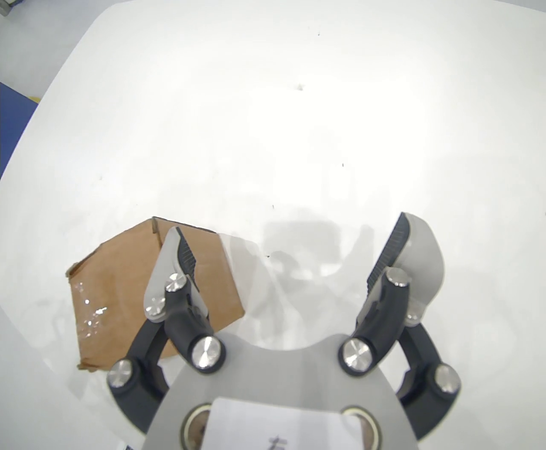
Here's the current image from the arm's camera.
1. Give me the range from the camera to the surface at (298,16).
Around 24.7 centimeters
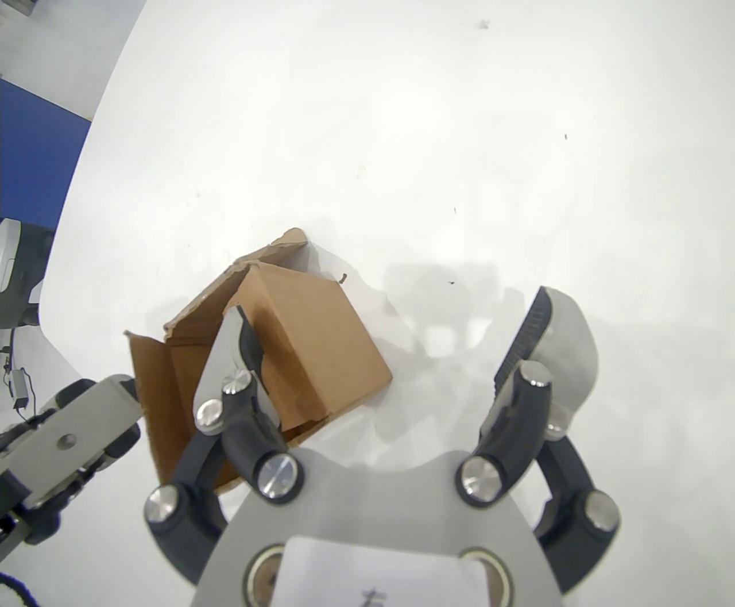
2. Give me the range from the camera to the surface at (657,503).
Around 12.8 centimeters
